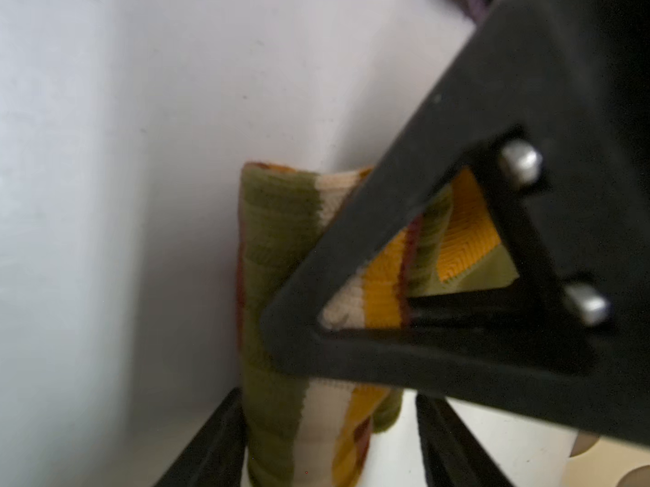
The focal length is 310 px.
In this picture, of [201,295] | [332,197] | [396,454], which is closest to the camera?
[332,197]

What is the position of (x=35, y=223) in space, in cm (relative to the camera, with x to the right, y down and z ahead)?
(-5.7, -0.4, 6.2)

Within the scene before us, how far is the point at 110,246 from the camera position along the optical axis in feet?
0.231

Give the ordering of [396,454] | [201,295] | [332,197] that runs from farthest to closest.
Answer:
[396,454]
[201,295]
[332,197]

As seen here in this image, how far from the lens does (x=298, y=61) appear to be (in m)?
0.080

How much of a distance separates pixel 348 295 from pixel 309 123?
49 mm

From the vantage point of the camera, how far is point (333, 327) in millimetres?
69

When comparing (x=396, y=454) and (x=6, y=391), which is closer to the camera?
(x=6, y=391)

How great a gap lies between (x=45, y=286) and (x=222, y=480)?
0.173 ft

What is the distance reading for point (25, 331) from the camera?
6.7cm

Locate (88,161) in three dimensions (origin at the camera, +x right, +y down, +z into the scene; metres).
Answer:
(-0.048, -0.016, 0.064)

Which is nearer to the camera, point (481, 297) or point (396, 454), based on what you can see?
point (481, 297)

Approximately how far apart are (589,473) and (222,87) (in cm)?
80.7

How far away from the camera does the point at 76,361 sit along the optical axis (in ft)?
0.241

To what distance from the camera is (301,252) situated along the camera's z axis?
0.067 m

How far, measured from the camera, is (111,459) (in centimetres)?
8.5

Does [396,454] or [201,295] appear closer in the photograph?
[201,295]

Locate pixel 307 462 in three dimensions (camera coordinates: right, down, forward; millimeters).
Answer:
(-4, 52, 79)

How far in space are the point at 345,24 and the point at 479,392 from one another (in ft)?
0.298

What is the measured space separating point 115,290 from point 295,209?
0.155ft

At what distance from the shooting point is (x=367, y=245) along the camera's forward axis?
57 mm

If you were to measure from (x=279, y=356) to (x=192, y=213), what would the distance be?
1.55 inches

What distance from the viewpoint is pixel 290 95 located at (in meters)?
0.082
